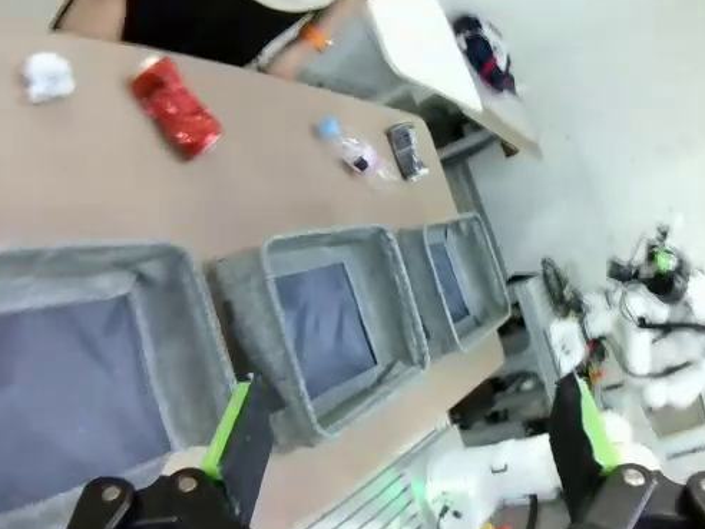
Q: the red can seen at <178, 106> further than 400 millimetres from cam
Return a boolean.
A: True
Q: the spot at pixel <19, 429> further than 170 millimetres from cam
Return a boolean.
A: True
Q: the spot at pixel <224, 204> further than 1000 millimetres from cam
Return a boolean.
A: False
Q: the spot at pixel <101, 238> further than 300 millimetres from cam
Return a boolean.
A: True
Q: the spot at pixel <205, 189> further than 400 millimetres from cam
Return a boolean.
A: True
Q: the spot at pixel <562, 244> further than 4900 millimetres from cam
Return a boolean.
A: False
